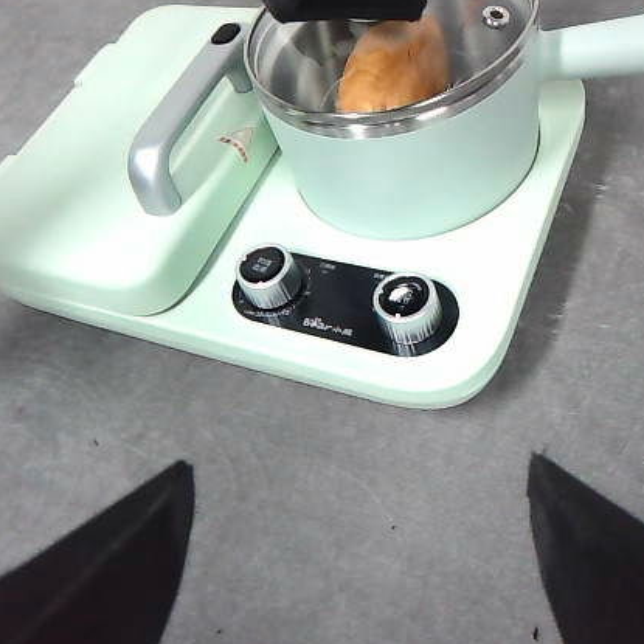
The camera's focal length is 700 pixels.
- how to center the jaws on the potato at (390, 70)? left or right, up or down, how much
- Translate 0.017 metres right and 0.059 metres up.
